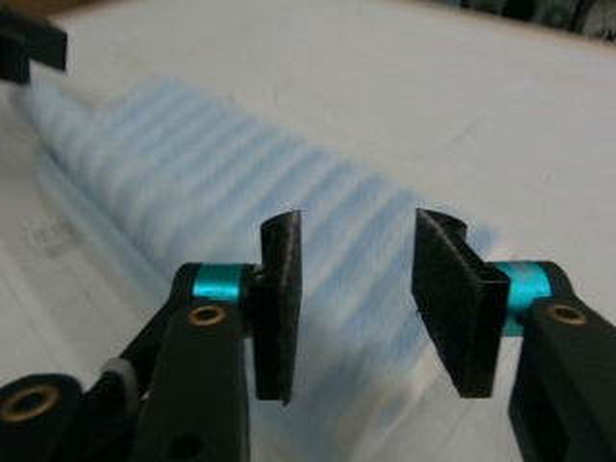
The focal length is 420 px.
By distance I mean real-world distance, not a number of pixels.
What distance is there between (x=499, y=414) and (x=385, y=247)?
0.279 feet

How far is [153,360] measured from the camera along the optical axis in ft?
0.22

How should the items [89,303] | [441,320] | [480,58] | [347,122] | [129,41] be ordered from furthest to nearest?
[129,41] > [480,58] > [347,122] > [89,303] > [441,320]

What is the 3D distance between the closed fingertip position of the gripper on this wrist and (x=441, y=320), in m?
0.03

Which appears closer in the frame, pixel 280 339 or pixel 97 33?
pixel 280 339

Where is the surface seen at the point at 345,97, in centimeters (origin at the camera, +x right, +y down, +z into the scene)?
(2.8, -9.9, 30.9)

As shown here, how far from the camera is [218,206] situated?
0.745 feet

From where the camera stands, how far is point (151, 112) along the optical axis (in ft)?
0.99

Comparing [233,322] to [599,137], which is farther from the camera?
[599,137]

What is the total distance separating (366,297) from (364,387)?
0.04 meters

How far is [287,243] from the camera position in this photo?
0.09 metres

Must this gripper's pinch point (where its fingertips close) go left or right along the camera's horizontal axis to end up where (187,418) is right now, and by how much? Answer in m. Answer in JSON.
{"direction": "left", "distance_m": 0.025}

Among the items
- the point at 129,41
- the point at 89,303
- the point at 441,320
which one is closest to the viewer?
the point at 441,320

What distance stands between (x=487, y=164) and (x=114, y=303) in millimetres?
212

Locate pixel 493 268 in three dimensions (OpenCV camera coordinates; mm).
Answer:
(35, 7, 77)

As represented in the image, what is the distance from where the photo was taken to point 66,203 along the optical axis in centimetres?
23.7

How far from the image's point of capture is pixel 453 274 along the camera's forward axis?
3.24 inches

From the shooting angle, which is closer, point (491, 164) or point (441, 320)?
point (441, 320)

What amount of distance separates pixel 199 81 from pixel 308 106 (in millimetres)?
104

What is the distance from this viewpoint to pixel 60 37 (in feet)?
0.79

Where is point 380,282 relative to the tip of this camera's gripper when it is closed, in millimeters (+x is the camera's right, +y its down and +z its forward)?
(21, 16, 74)

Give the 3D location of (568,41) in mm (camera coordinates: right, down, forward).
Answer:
(227, -165, 358)

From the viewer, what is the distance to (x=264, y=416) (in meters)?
0.15

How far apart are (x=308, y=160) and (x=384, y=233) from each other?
2.91 inches

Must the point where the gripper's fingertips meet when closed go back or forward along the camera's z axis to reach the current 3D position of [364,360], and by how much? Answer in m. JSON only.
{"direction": "forward", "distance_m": 0.045}

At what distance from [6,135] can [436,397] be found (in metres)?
0.33

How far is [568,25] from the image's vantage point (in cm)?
143.1
